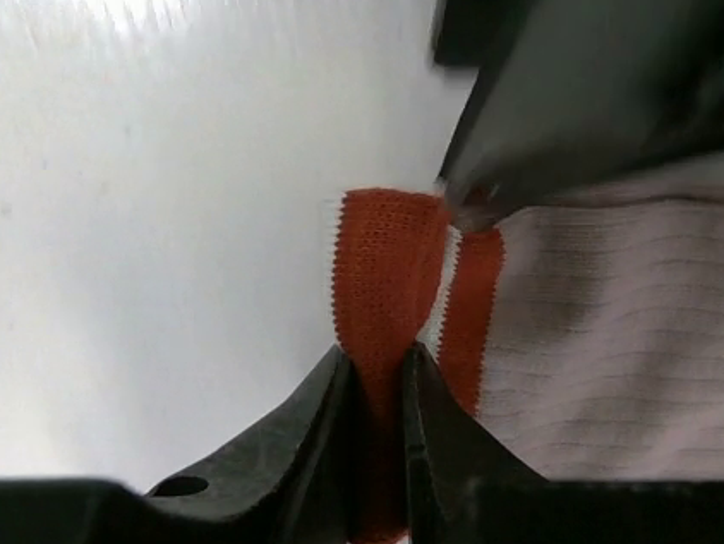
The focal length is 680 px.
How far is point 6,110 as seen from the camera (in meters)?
0.14

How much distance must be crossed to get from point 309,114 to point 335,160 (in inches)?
0.43

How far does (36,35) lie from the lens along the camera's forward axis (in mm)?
136

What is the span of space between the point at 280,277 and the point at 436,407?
5.9 centimetres

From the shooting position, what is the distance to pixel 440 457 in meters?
0.08

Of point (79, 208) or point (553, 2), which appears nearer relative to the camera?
point (553, 2)

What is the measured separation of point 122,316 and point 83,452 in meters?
0.04

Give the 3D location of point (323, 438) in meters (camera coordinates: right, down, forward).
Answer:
(-0.005, 0.023, 0.095)

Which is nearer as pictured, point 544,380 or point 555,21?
point 555,21

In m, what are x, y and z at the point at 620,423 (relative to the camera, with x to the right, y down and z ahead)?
(0.060, 0.035, 0.154)

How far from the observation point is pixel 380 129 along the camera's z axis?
143mm

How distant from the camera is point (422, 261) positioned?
13.3cm

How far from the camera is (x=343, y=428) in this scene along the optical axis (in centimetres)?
11.5

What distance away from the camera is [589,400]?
0.15 metres

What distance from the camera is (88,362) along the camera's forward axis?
0.15 metres

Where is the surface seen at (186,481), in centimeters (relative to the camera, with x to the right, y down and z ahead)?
(-2.0, 2.4, 7.8)

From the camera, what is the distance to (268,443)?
91 millimetres

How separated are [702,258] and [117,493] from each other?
0.456 ft

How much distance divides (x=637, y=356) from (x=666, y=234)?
2.9 cm

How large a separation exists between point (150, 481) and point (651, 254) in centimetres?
12.8

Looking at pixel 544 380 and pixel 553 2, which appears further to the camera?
pixel 544 380
